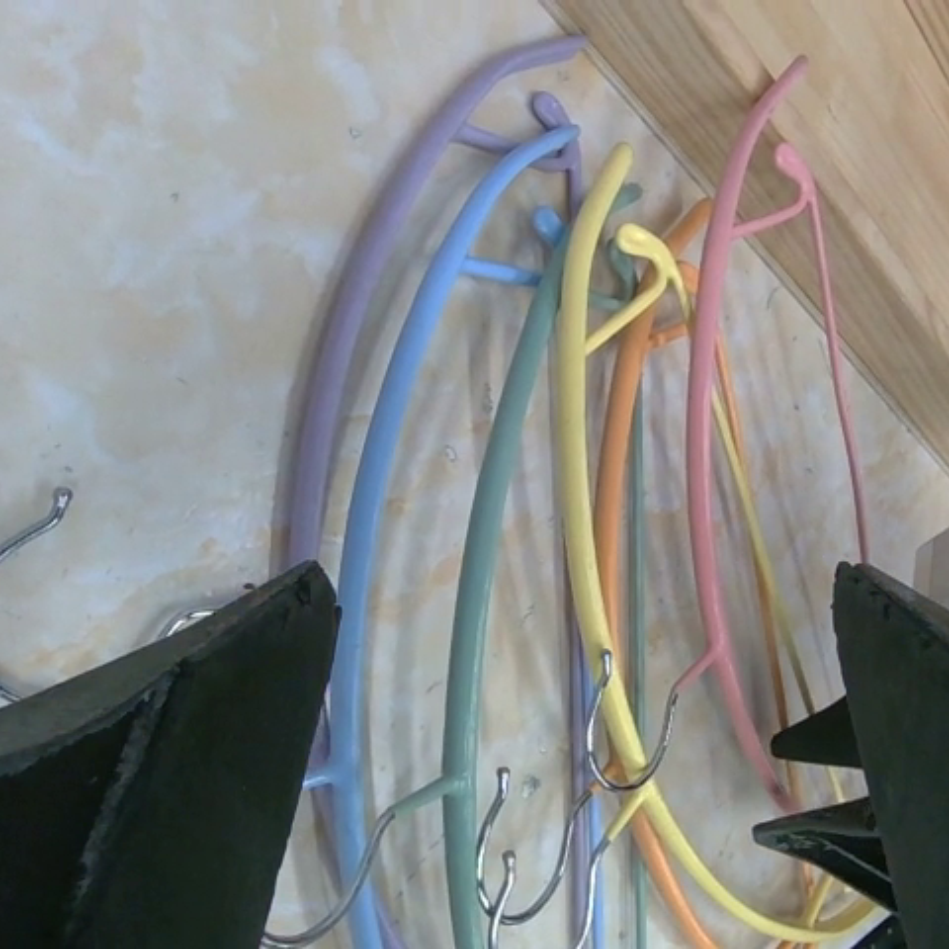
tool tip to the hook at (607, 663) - 0.153 metres
